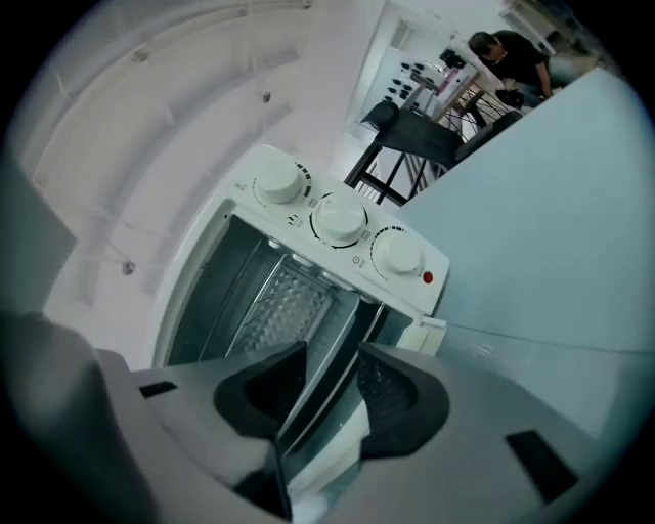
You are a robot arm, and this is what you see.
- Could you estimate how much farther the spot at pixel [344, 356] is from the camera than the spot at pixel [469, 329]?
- ~7.8 centimeters.
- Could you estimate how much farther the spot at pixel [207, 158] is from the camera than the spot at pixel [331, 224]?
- ~191.2 centimeters.
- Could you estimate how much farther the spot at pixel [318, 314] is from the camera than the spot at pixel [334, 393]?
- ~19.1 centimeters.
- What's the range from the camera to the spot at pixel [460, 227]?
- ~19.0 centimeters.
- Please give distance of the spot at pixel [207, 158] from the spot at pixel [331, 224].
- ~356.1 centimeters.
